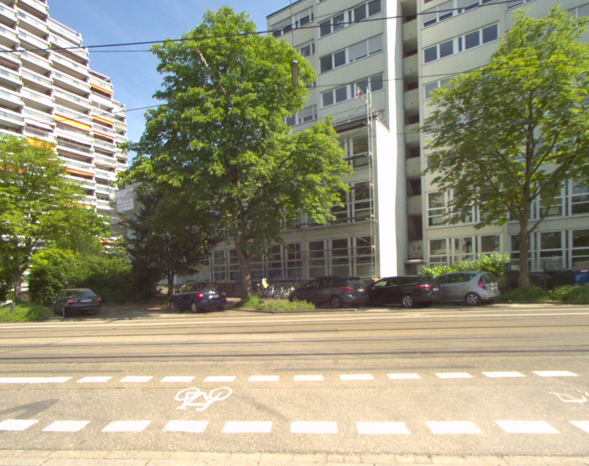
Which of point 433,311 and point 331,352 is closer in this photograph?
point 331,352

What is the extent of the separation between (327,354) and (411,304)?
9906 millimetres

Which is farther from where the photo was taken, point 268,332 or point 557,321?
point 557,321

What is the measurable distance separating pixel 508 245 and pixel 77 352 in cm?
2815

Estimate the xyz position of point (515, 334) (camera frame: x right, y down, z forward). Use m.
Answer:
(5.63, 2.64, 9.49)

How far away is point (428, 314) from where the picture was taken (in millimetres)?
14966

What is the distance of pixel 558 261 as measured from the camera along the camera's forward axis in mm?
27522

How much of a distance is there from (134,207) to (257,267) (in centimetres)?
1309

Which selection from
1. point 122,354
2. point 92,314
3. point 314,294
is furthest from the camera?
point 92,314

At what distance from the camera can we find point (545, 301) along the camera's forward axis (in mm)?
16831

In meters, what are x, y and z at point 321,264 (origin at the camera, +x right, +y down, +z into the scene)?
(2.03, 2.63, 29.59)

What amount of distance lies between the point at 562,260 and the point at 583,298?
1362cm

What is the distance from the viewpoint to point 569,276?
21844mm

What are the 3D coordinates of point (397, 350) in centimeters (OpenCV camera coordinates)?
(224, 259, 793)

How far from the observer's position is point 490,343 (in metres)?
8.37

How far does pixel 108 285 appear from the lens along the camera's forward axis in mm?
23257

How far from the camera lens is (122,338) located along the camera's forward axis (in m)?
10.4

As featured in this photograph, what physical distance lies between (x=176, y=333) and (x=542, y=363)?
369 inches

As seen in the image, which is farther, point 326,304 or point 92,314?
point 92,314

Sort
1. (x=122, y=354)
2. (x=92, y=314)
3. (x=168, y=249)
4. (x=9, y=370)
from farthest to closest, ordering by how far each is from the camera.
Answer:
(x=168, y=249), (x=92, y=314), (x=122, y=354), (x=9, y=370)

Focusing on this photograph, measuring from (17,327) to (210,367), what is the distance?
43.1ft

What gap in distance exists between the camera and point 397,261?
1121 inches

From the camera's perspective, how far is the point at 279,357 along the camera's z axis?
24.1 feet
